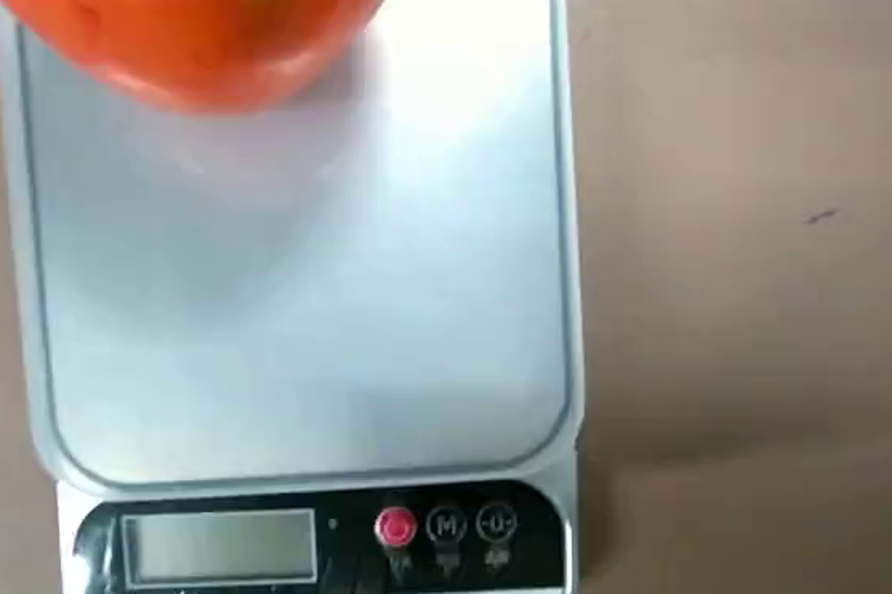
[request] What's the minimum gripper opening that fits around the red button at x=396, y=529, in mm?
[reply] I'd put it at 12 mm.
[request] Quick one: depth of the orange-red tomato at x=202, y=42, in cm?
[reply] The camera is 10.8 cm from the orange-red tomato at x=202, y=42.
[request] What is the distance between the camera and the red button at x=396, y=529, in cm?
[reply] Roughly 18.3 cm.
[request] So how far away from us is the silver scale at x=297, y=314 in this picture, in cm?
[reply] Looks like 16.5 cm.
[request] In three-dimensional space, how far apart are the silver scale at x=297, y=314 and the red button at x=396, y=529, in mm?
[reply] Roughly 69 mm in a straight line.
